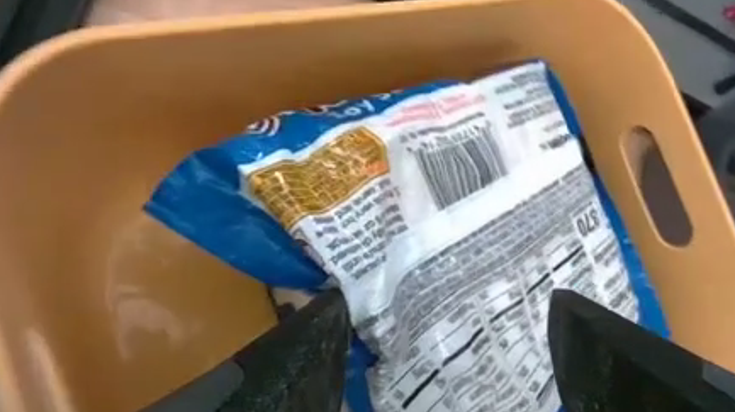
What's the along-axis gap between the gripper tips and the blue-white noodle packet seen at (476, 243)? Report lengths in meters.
Roughly 0.034 m
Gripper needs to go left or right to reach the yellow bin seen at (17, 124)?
Left
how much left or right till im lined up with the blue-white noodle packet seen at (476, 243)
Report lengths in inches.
0.4 in right
